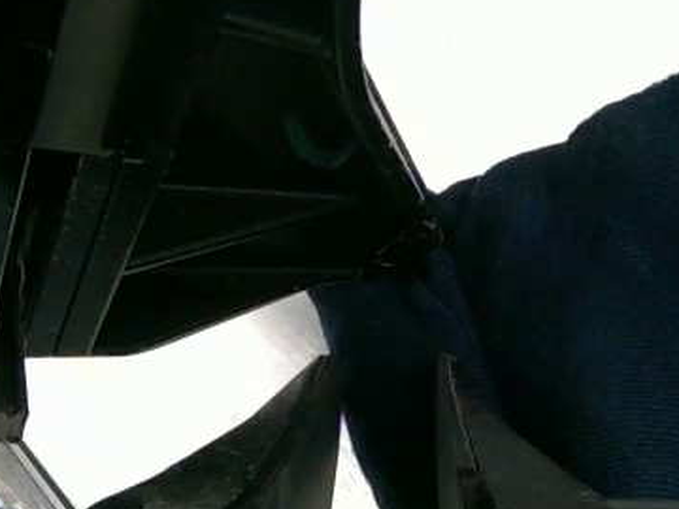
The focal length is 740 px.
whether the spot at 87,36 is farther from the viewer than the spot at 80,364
nope
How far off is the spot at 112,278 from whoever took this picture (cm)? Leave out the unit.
10
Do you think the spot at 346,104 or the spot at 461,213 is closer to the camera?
spot at 346,104
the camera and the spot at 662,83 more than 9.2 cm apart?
yep
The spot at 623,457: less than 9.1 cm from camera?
nope
